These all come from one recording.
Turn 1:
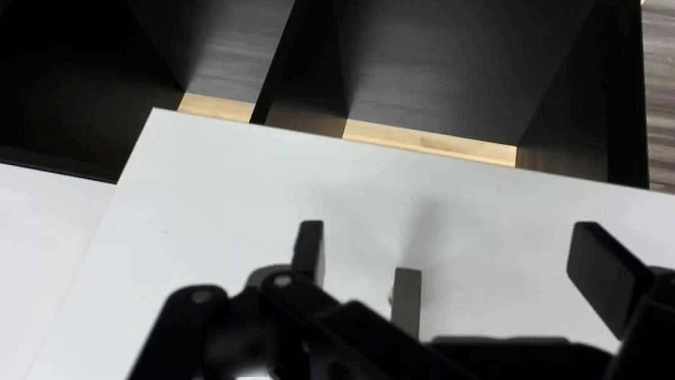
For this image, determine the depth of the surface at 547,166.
63.6 centimetres

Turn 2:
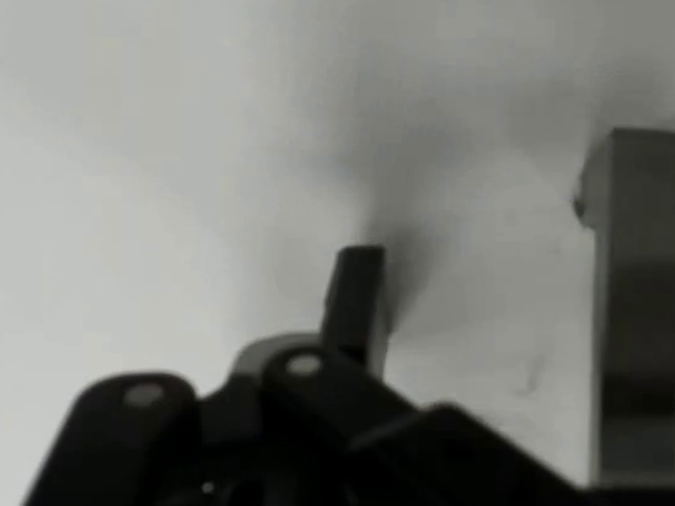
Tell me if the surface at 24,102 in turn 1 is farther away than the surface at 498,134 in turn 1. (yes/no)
no

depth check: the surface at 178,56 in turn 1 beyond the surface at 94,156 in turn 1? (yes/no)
yes

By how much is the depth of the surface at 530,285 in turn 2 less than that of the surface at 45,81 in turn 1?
46.1 centimetres

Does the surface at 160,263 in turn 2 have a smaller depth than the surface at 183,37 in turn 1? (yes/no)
yes

